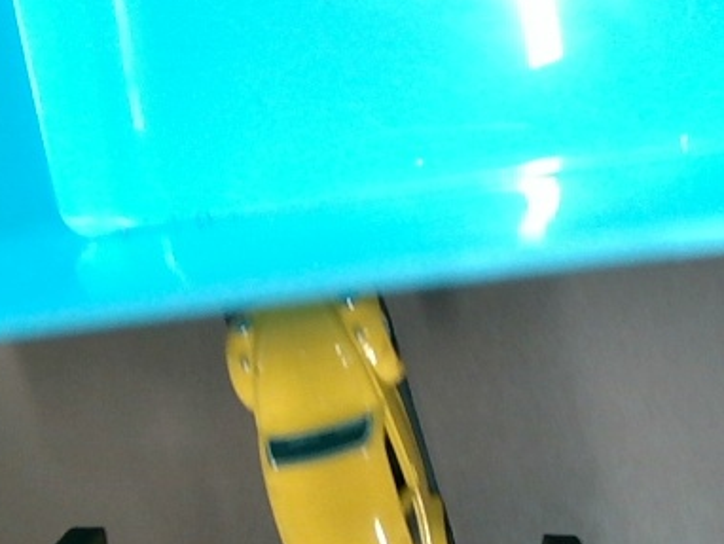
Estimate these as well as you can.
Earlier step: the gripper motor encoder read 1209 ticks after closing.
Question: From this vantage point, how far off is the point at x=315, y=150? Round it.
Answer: 21 centimetres.

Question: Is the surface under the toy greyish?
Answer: Yes, it's greyish.

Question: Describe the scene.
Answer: A yellow toy car sits on a grey-brown surface, with its front end by the edge of a bright blue plastic container. The container fills the upper part of the view and has glossy reflections. Two small dark tips show at the bottom edge, likely the gripper's fingers.

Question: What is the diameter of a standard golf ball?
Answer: A standard golf ball is about 43 millimetres in diameter.

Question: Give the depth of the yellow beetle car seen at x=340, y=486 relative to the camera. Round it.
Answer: 20 centimetres.

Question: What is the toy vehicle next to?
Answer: A shiny blue plastic container.

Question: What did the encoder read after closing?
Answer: The encoder read 1209 ticks.

